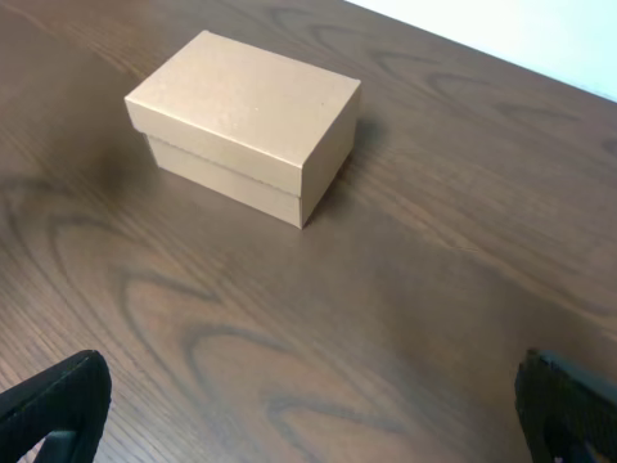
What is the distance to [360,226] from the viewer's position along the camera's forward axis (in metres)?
0.45

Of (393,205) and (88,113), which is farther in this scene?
(88,113)

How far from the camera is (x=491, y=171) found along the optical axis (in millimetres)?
489

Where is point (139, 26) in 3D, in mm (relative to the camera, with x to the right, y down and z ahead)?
(-264, -320, 646)

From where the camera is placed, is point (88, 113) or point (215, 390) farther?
point (88, 113)

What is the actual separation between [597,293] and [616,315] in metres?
0.03

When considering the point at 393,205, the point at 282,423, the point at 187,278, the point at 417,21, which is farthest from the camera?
the point at 417,21

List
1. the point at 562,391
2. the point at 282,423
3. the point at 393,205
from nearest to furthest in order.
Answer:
the point at 562,391 < the point at 282,423 < the point at 393,205

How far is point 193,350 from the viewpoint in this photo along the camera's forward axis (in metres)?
0.37

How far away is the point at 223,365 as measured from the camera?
36.5 centimetres

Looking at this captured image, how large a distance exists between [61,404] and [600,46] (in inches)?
26.86

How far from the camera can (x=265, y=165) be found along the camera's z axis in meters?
0.37

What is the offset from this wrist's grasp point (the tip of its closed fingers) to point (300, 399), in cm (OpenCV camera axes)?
(-0.7, 10.7, 25.6)

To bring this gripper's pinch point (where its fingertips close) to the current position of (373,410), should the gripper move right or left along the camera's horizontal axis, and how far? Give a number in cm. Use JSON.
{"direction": "right", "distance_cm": 5.4}

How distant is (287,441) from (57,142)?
0.44 meters

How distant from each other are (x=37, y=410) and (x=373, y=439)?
312 mm

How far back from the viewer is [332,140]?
0.41m

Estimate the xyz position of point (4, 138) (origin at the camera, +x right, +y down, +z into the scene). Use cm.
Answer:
(-37.6, -11.5, 51.2)

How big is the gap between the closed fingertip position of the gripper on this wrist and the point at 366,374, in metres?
0.29

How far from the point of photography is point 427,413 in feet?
1.13

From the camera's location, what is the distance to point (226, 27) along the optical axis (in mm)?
644

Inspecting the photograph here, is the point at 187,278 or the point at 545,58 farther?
the point at 545,58

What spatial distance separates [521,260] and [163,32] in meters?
0.59

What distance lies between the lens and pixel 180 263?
16.52 inches

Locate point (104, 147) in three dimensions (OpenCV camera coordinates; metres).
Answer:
(-0.247, -0.102, 0.505)

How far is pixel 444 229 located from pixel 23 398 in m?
0.42

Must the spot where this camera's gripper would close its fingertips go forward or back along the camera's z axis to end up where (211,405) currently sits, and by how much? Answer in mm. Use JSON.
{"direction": "forward", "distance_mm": 253}
